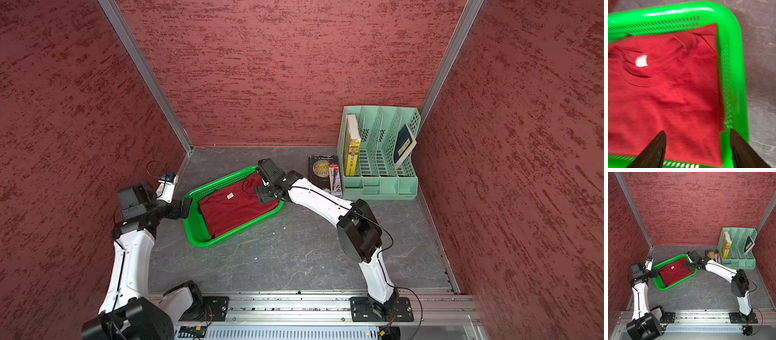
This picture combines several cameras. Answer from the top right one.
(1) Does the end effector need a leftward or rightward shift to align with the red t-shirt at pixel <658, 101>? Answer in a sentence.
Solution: For the red t-shirt at pixel <658, 101>, it's left.
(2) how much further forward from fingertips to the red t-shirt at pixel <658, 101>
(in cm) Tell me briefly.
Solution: Approx. 9.4 centimetres.
